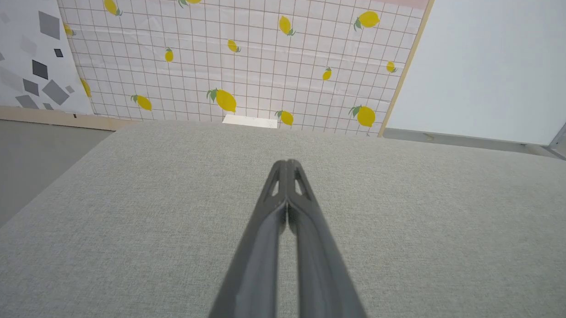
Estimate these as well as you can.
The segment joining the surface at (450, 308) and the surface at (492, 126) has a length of 57.7 inches.
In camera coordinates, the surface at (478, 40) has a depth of 37.2 inches.
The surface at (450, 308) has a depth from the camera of 7.6 inches.
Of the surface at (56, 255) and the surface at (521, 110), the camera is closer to the surface at (56, 255).
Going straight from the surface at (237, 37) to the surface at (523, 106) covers 58.9 inches.
